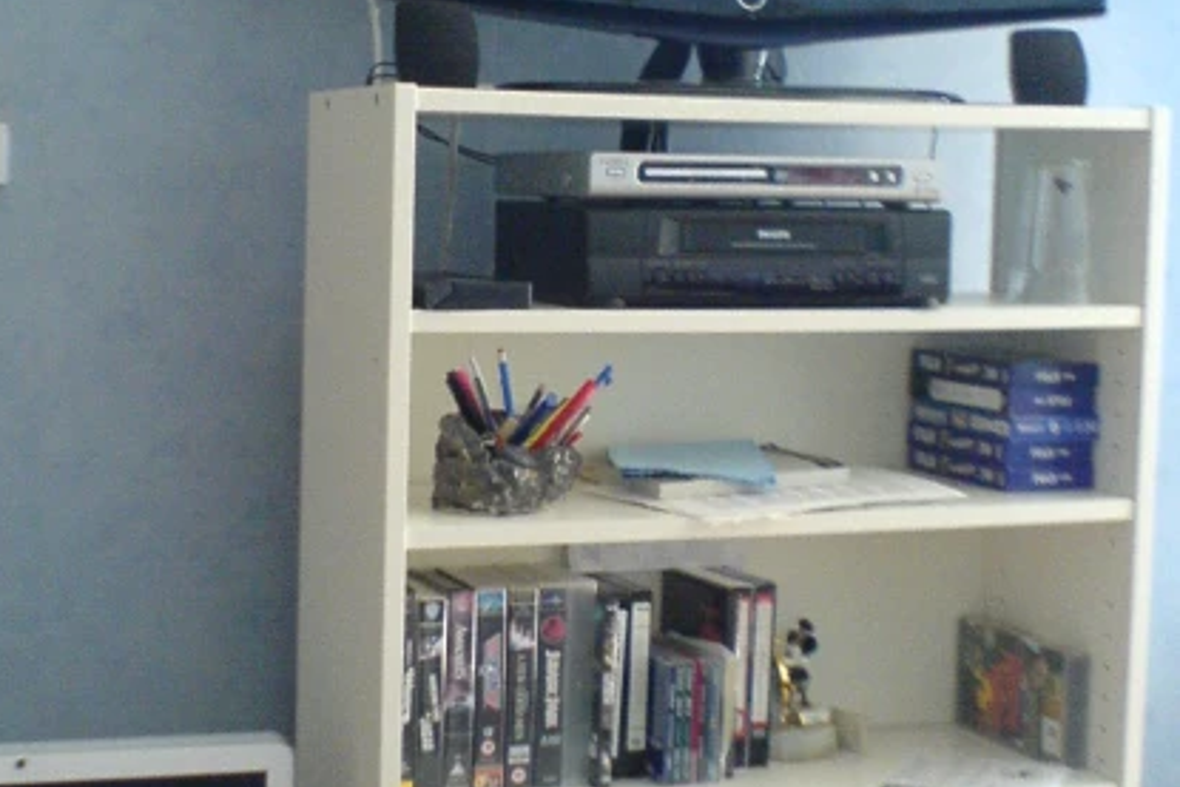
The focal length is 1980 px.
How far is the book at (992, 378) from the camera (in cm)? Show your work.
Endpoints: (909, 375), (1097, 390)
Actual span: about 20.0 cm
Span in pixels = sqrt((1097 - 909)^2 + (390 - 375)^2) = 189 px
Depth = focal length * actual span / span in pixels = 1980 * 20.0 / 189 = 209.5 cm
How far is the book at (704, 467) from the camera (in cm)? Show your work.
Endpoints: (611, 466), (775, 467)
Actual span: about 16.8 cm
Span in pixels = sqrt((775 - 611)^2 + (467 - 466)^2) = 164 px
Depth = focal length * actual span / span in pixels = 1980 * 16.8 / 164 = 202.8 cm
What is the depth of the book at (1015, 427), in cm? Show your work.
Endpoints: (908, 420), (1097, 433)
Actual span: about 20.2 cm
Span in pixels = sqrt((1097 - 908)^2 + (433 - 420)^2) = 189 px
Depth = focal length * actual span / span in pixels = 1980 * 20.2 / 189 = 211.6 cm
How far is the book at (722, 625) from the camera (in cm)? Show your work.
Endpoints: (732, 575), (732, 765)
Actual span: about 20.3 cm
Span in pixels = 765 - 575 = 190 px
Depth = focal length * actual span / span in pixels = 1980 * 20.3 / 190 = 211.5 cm
